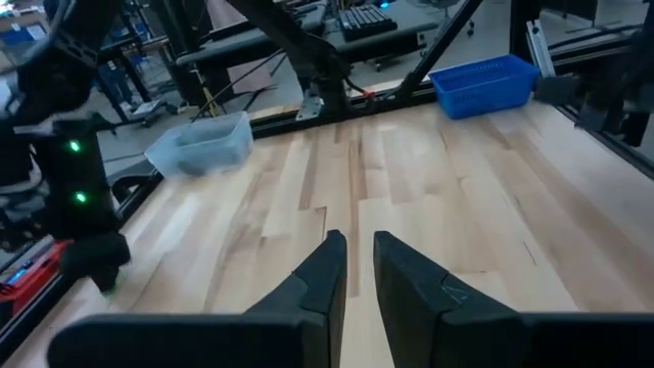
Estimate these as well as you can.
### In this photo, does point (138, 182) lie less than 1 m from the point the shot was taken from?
Yes.

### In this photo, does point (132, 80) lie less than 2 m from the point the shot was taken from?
No.

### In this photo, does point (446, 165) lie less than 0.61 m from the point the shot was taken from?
Yes.

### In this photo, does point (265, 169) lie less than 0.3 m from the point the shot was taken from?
No.

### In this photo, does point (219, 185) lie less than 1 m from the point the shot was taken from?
Yes.

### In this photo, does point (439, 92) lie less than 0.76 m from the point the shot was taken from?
Yes.

